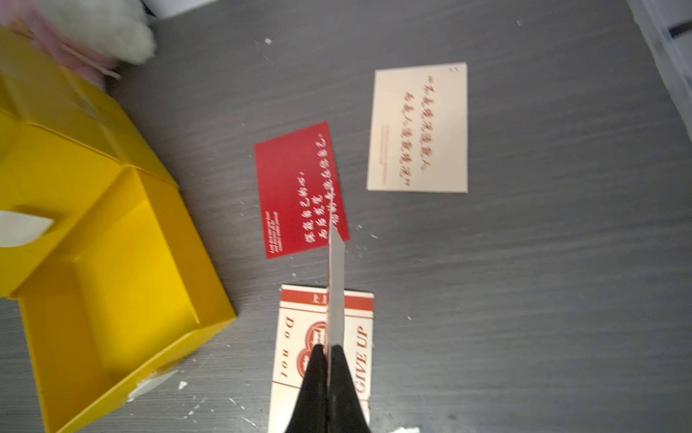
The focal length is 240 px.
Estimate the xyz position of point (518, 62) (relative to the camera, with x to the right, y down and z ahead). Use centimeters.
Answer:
(19.3, -15.1, 25.2)

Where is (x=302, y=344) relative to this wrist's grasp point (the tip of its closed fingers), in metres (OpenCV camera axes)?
(-0.032, 0.069, 0.152)

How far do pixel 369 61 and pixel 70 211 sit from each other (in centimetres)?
35.7

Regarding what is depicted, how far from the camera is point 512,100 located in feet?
0.804

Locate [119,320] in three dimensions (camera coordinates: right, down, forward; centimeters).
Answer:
(-26.8, 11.9, 30.3)

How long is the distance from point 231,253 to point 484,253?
0.270 metres

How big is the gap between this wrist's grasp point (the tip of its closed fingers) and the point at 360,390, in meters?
0.166

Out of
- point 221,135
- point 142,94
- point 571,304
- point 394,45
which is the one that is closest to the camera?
point 571,304

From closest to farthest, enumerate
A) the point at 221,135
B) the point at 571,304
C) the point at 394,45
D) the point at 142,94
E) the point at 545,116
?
the point at 571,304, the point at 545,116, the point at 394,45, the point at 221,135, the point at 142,94

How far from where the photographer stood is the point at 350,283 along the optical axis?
249 mm

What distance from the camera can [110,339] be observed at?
0.988ft

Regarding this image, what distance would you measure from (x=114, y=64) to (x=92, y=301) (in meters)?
0.341

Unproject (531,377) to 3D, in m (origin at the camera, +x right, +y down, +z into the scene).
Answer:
(0.162, 0.121, 0.198)

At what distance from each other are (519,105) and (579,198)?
3.87 inches

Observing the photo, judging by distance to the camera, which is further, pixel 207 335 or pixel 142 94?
pixel 142 94

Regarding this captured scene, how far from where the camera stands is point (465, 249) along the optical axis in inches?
8.99

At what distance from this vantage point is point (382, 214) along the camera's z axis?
0.835 feet

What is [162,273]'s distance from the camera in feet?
0.990

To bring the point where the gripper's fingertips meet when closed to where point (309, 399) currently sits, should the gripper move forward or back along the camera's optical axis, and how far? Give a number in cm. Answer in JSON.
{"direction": "back", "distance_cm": 2.8}

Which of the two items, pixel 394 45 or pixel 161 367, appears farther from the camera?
pixel 394 45

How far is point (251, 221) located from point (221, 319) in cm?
10.3

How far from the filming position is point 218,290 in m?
0.269

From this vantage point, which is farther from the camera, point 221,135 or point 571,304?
point 221,135

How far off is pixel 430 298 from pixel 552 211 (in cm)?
13.0

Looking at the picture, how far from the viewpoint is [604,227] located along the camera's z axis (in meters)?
0.206

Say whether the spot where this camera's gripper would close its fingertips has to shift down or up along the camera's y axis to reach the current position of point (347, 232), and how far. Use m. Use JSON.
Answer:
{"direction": "up", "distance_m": 0.036}

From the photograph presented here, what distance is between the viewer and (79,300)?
0.317 metres
